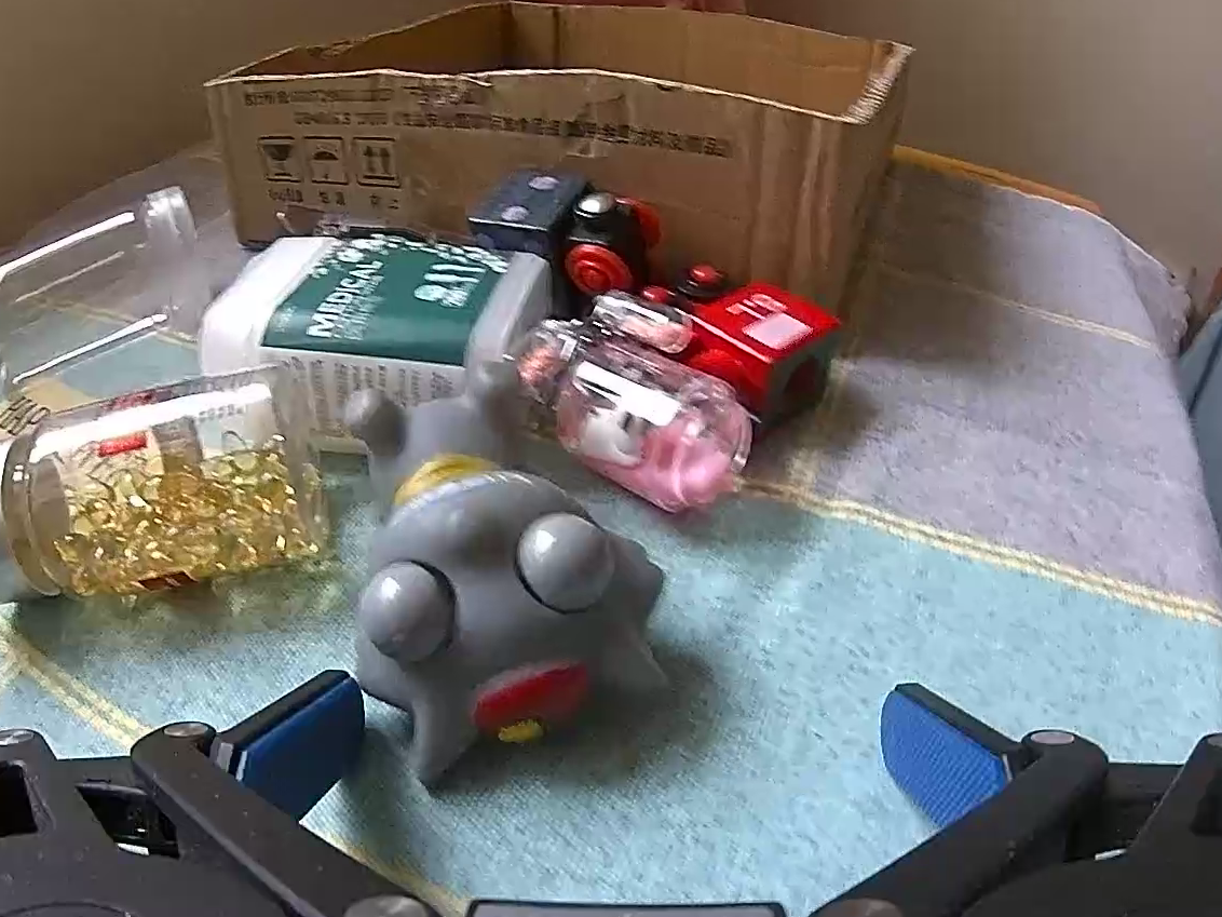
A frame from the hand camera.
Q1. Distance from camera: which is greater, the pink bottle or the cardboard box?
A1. cardboard box

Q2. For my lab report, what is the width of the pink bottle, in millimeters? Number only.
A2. 32

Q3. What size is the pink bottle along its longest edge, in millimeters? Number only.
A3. 59

